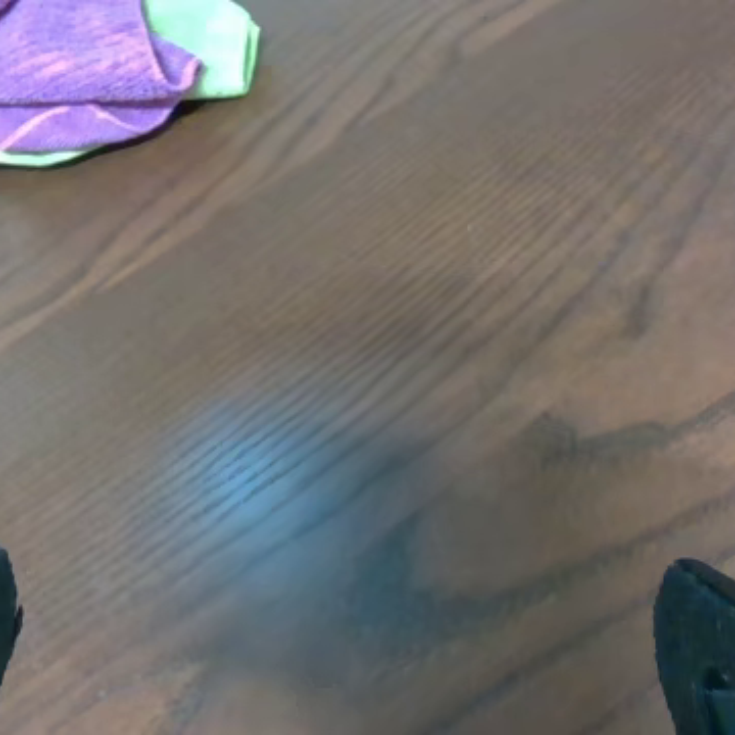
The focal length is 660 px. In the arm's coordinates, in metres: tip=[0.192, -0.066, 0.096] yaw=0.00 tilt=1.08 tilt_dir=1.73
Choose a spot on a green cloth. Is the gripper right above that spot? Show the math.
Green cloth: pixel (225, 50)
Spot straight below the gripper: (440, 722)
Offset right in the picture ≈ -0.090 m
Offset up in the picture ≈ 0.339 m
Picture right, in the arm's axes = (cos(yaw), sin(yaw)) = (cos(0.00), sin(0.00)) = (1.000, 0.000)
Picture up, in the arm's axes = (-sin(yaw), cos(yaw)) = (0.000, 1.000)
Move = offset right × picture right + offset up × picture up = -0.090 × (1.000, 0.000) + 0.339 × (0.000, 1.000) = (-0.090, 0.339) m
New position = tip + move = (0.192, -0.066) + (-0.090, 0.339) = (0.102, 0.273) m
Length of the move = √((-0.090)² + 0.339²) = 0.351 m
Lined up (within 0.02 m)? 0.351 ≥ 0.02, so no
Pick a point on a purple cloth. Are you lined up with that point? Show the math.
Purple cloth: pixel (54, 74)
Spot straight below the gripper: (440, 722)
Offset right in the picture ≈ -0.168 m
Offset up in the picture ≈ 0.296 m
Picture right, in the arm's axes = (cos(yaw), sin(yaw)) = (cos(0.00), sin(0.00)) = (1.000, 0.000)
Picture up, in the arm's axes = (-sin(yaw), cos(yaw)) = (0.000, 1.000)
Move = offset right × picture right + offset up × picture up = -0.168 × (1.000, 0.000) + 0.296 × (0.000, 1.000) = (-0.168, 0.296) m
New position = tip + move = (0.192, -0.066) + (-0.168, 0.296) = (0.024, 0.230) m
Length of the move = √((-0.168)² + 0.296²) = 0.340 m
Lined up (within 0.02 m)? 0.340 ≥ 0.02, so no
